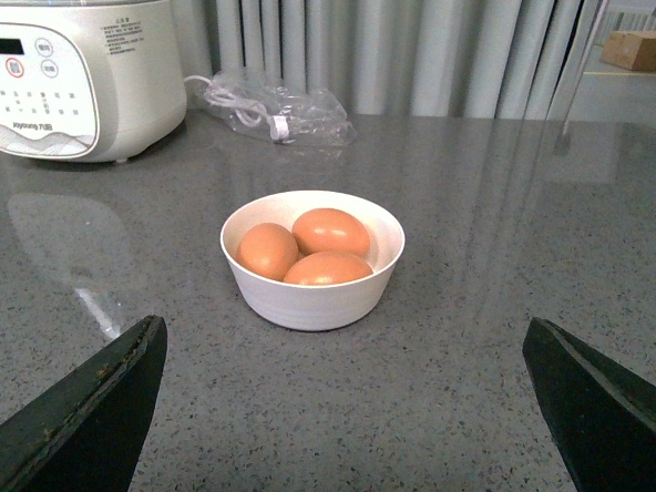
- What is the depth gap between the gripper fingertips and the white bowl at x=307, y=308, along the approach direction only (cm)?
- around 12.0 cm
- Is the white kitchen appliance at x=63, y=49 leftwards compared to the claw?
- yes
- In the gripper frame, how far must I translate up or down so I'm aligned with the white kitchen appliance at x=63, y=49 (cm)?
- up by 1.3 cm
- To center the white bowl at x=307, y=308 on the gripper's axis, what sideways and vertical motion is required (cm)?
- left by 0.5 cm, then down by 9.4 cm
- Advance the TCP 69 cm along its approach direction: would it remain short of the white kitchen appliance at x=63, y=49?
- no
